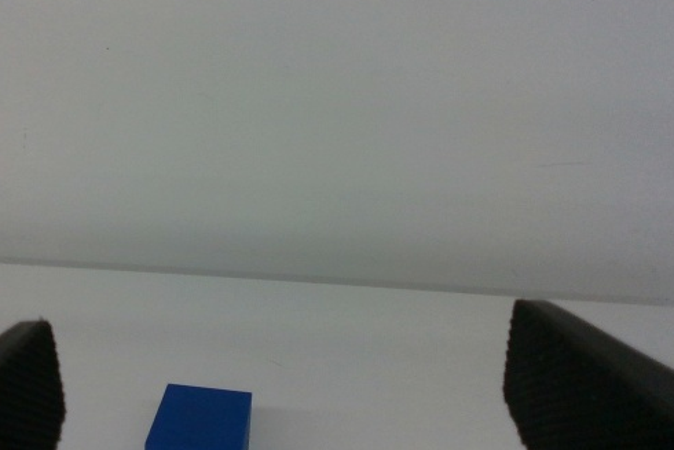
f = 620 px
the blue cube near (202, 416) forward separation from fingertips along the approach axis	21 centimeters
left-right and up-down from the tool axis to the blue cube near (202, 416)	4 centimeters left and 17 centimeters down
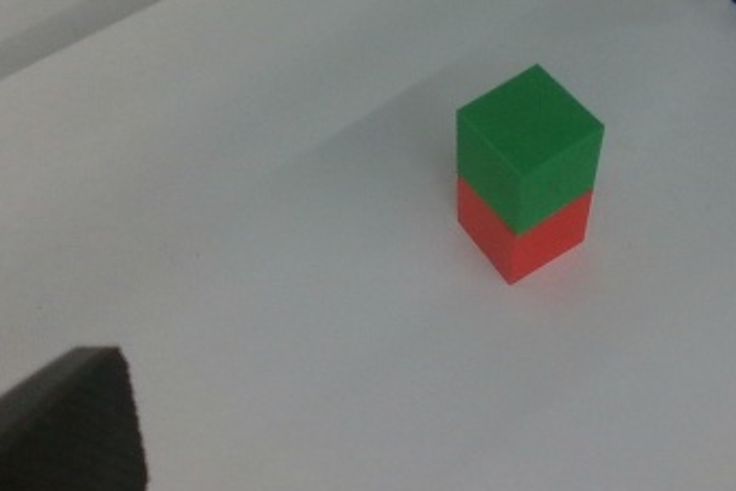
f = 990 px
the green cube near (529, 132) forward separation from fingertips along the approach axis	32 centimeters
